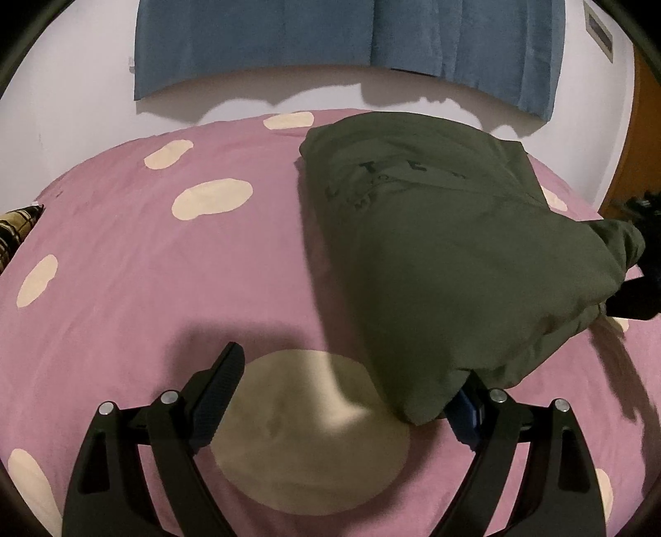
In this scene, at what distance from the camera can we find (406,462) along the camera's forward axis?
0.102 metres

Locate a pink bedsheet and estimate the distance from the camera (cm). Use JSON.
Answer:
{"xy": [123, 269], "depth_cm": 18.5}

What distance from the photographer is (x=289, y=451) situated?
104mm

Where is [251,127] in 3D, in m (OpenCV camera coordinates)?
(-0.164, -0.317, 0.445)

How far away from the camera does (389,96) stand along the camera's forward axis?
0.656m

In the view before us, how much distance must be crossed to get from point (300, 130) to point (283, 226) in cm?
30.9

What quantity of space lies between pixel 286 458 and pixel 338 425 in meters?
0.032

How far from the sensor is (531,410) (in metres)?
0.061

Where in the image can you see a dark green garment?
[454, 247]

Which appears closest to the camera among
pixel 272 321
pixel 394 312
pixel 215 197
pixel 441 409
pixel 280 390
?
pixel 441 409

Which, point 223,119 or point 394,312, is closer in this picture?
point 394,312

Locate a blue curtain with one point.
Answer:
(330, 37)

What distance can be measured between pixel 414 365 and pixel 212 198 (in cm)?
27.2

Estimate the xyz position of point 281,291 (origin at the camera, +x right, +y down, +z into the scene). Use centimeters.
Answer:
(-3.4, 0.8, 17.7)

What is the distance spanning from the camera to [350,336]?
0.155 m

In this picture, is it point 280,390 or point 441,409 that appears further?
point 280,390

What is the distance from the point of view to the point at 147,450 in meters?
0.093

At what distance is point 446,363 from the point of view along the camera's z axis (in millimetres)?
80

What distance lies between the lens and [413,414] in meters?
0.087
